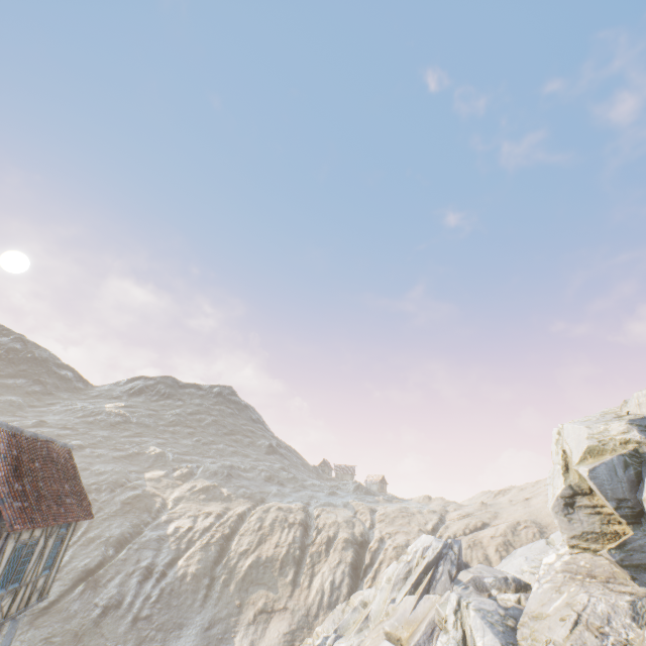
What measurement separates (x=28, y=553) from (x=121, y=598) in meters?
24.8

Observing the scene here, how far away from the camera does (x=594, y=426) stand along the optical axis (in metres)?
21.3

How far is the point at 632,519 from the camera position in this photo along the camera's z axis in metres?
18.1

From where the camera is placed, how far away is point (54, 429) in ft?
211

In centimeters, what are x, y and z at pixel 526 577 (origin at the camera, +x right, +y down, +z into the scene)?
(1404, 1759, 2230)

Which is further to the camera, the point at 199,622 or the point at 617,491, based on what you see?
the point at 199,622

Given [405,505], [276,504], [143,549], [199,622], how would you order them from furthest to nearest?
[405,505] > [276,504] > [143,549] > [199,622]

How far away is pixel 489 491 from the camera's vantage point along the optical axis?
70.5 m

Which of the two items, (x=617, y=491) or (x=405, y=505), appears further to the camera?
(x=405, y=505)

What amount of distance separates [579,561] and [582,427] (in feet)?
27.0

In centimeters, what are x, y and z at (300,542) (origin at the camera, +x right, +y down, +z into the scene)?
(-285, 2759, 4059)

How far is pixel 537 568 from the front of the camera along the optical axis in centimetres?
2552

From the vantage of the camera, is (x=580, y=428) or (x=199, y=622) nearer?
(x=580, y=428)

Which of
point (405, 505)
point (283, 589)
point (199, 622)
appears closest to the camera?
point (199, 622)

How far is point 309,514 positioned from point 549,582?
3800cm

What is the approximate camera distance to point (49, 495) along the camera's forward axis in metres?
12.9

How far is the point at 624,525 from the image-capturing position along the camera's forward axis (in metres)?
18.9

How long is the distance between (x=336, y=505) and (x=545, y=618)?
4134cm

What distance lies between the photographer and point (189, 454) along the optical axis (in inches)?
2825

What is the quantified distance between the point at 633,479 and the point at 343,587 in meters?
27.8

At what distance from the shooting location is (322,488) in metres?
72.8

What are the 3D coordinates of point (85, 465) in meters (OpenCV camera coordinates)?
(-38.29, 23.01, 52.03)

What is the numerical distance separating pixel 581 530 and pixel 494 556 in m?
18.0
